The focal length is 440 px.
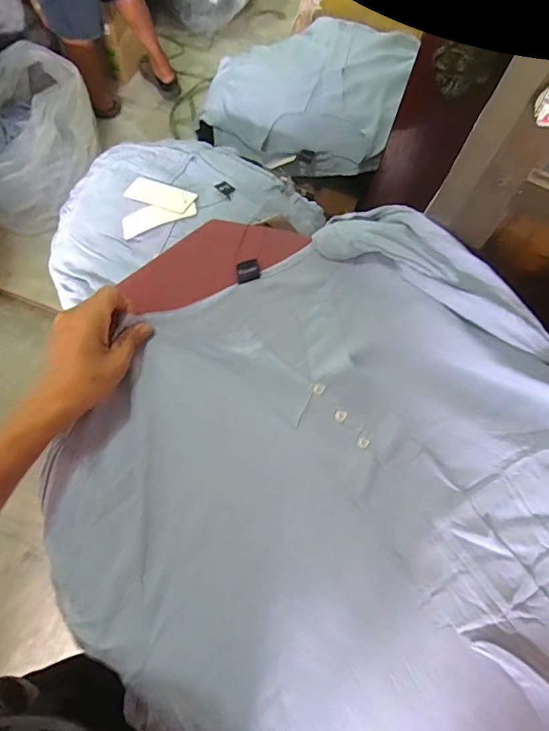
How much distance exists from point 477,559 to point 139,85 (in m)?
1.925

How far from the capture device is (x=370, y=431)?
0.409 m

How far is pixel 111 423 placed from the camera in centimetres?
40.9

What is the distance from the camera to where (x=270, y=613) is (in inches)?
14.36

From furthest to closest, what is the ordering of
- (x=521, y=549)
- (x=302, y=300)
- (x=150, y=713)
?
(x=302, y=300)
(x=521, y=549)
(x=150, y=713)

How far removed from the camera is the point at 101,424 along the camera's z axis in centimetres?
40.5

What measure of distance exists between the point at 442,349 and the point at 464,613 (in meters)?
0.227

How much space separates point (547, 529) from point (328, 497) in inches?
7.46

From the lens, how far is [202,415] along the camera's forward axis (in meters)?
0.410

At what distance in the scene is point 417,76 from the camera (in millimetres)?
572

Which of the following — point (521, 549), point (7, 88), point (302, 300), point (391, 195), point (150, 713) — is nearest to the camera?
point (150, 713)

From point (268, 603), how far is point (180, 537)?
0.298 feet

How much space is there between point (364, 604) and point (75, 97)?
147.7cm

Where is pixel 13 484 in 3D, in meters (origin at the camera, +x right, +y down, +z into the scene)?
(-0.209, 0.095, 0.355)

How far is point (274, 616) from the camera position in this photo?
1.195ft

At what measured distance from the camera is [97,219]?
709 millimetres

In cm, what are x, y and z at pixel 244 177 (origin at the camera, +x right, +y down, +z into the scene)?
(-4.9, -30.2, 71.4)

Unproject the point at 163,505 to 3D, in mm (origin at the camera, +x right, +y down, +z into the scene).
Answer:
(-97, 122, 388)

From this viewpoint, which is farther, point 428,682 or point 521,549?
point 521,549

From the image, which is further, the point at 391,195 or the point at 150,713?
the point at 391,195

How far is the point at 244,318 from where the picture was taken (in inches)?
17.64

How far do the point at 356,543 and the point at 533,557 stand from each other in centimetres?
15.0

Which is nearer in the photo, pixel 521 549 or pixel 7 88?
pixel 521 549
